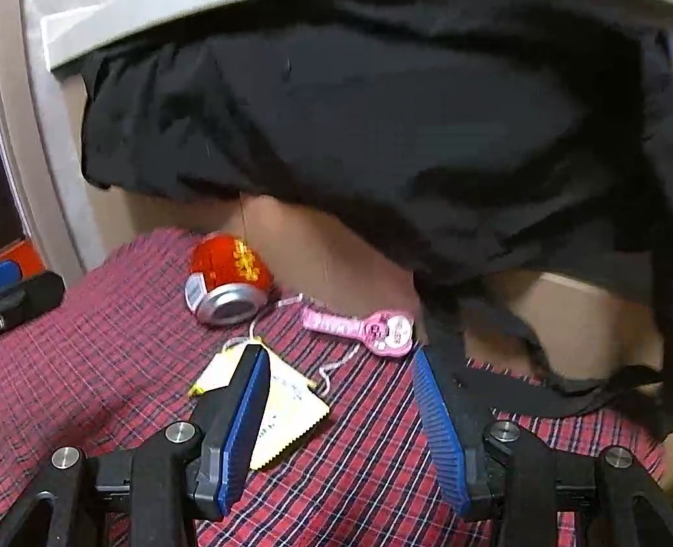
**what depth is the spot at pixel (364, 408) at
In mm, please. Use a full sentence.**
Looking through the camera, the spot at pixel (364, 408) is about 286 mm away.

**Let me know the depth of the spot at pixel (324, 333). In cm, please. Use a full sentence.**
The camera sees the spot at pixel (324, 333) at a depth of 35.4 cm.

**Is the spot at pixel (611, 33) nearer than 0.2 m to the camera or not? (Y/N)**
Y.

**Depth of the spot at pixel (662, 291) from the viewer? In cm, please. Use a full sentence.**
The z-distance from the camera to the spot at pixel (662, 291) is 15.0 cm.

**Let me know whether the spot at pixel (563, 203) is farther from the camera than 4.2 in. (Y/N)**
Y.

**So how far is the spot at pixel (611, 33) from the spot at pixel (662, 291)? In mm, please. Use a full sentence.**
The spot at pixel (662, 291) lies at a distance from the spot at pixel (611, 33) of about 125 mm.

